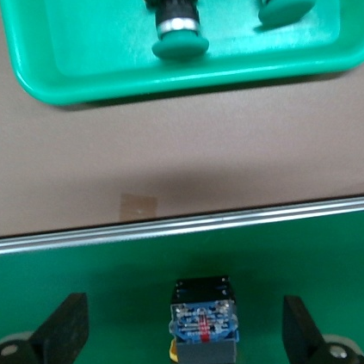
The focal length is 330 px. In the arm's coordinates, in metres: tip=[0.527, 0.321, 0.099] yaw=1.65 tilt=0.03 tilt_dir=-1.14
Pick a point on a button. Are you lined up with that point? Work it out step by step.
Button: at (203, 324)
Spot straight below the gripper: (189, 297)
Error right in the picture ~ 0.007 m
Error up in the picture ~ -0.012 m
Picture right, in the arm's axes = (cos(yaw), sin(yaw)) = (cos(1.65), sin(1.65)) = (-0.079, 0.997)
Picture up, in the arm's axes = (-sin(yaw), cos(yaw)) = (-0.997, -0.079)
Move = error right * picture right + error up * picture up = 0.007 * (-0.079, 0.997) + (-0.012) * (-0.997, -0.079) = (0.011, 0.008) m
New position = tip + move = (0.527, 0.321) + (0.011, 0.008) = (0.538, 0.329) m
Length of the move = sqrt(0.011**2 + 0.008**2) = 0.014 m
Lined up (within 0.02 m)? 0.014 < 0.02, so yes
